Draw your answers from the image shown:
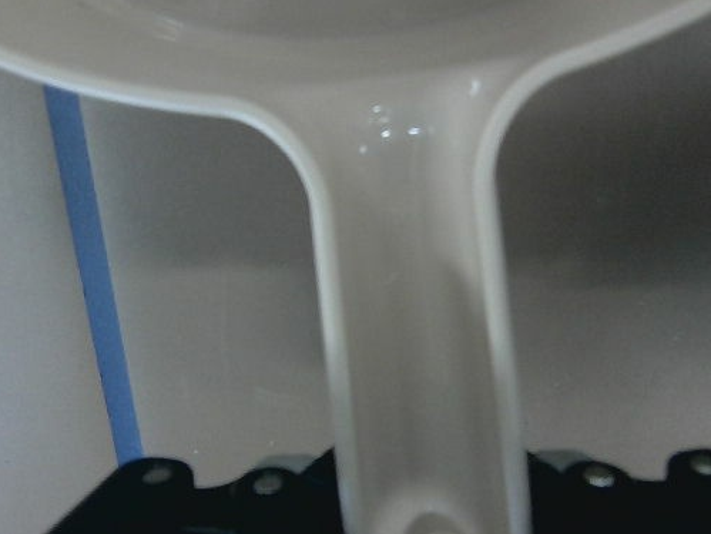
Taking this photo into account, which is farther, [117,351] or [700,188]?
[117,351]

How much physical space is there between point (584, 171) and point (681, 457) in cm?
10.2

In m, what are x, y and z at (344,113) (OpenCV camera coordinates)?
(-0.002, -0.033, 0.141)

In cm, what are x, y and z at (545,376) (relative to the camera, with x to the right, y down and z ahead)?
(6.1, 3.6, 21.5)

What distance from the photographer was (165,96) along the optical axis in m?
0.14

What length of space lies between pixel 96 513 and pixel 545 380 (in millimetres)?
154

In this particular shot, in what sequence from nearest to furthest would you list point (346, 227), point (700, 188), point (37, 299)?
point (346, 227), point (700, 188), point (37, 299)

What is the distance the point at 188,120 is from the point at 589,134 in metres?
0.11

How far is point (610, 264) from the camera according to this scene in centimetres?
20.0

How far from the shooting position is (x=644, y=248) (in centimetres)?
19.7

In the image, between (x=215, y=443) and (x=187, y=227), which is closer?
(x=187, y=227)

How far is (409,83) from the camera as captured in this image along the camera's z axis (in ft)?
0.47

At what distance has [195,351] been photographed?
0.720 feet

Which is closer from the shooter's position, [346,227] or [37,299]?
[346,227]

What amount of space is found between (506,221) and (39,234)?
143mm

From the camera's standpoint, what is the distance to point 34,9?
15.2 centimetres

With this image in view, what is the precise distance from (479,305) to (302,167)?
4.6 cm

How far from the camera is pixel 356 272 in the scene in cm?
13.5

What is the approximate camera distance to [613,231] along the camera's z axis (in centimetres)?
19.6

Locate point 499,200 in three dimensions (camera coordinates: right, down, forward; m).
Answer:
(0.042, -0.020, 0.195)

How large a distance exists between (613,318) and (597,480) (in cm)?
11.0

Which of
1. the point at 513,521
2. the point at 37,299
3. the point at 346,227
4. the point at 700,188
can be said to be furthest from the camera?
the point at 37,299

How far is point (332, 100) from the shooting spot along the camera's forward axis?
14.2 cm
